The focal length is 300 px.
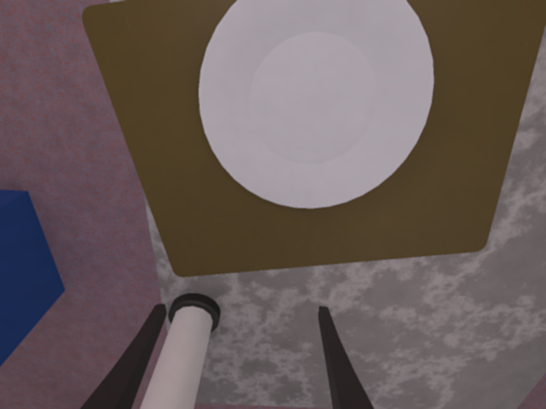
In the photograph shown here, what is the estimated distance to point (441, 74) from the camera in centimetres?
35.3

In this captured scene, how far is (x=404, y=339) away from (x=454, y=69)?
0.479 metres

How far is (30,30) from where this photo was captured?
102.2cm

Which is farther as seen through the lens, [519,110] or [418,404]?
[418,404]

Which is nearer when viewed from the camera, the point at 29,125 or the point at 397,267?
the point at 397,267

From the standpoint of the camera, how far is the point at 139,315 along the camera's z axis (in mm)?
1687

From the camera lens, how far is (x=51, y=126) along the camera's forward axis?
3.868ft

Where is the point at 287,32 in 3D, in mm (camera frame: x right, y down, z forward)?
(16, -189, 329)

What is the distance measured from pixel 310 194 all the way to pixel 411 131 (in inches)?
5.79

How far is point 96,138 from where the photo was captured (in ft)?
3.938

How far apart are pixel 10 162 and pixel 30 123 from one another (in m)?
0.219

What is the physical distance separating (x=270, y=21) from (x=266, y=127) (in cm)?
11.5

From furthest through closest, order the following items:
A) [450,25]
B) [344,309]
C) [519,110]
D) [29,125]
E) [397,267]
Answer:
[29,125]
[344,309]
[397,267]
[519,110]
[450,25]

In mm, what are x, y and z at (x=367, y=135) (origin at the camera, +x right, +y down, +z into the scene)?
(120, -88, 383)

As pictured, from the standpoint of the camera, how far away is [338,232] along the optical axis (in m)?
0.461

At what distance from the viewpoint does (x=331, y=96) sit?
1.188 ft

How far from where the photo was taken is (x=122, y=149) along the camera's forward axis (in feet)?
4.007
